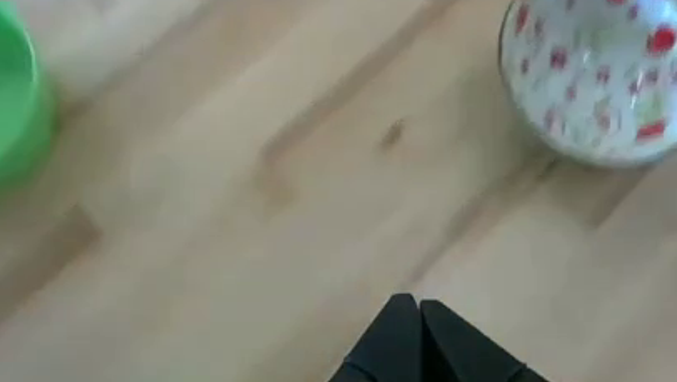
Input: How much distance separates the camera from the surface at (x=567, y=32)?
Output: 33.1 centimetres
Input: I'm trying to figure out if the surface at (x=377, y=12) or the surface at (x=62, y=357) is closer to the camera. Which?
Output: The surface at (x=62, y=357)
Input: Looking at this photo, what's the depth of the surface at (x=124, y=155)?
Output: 32.7 centimetres
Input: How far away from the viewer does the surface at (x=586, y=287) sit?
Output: 31.0 centimetres
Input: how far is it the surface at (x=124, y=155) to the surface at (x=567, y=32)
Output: 27.8 centimetres
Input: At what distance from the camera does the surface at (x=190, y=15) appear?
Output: 35.0 centimetres
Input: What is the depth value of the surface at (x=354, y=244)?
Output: 31.5 centimetres
